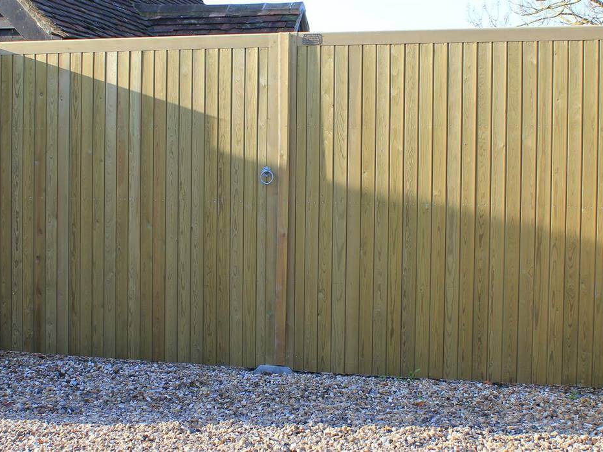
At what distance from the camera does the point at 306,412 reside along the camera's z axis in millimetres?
3547

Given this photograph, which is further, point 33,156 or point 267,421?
point 33,156

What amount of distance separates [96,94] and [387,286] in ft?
6.65

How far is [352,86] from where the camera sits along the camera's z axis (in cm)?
409

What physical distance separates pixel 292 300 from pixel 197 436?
118 cm

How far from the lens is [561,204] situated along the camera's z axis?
3923 millimetres

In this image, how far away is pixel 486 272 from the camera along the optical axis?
13.2 ft

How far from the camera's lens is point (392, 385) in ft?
13.1

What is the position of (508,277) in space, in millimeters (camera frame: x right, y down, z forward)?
(1114, 275, 3997)

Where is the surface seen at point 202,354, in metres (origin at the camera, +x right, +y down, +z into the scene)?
(-0.58, 0.75, 4.34)

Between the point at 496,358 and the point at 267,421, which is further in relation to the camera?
the point at 496,358

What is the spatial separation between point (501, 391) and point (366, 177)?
53.0 inches

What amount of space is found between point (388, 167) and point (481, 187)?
510mm

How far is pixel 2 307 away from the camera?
4.56 m

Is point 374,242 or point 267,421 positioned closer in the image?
point 267,421

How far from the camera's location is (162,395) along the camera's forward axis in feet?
12.5

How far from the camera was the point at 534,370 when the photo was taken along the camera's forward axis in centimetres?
402

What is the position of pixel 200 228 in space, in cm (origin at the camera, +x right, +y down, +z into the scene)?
(-58, 1, 429)

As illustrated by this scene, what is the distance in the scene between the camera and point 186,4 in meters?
10.1

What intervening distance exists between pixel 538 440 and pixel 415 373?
102cm

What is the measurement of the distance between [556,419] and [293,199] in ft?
5.81
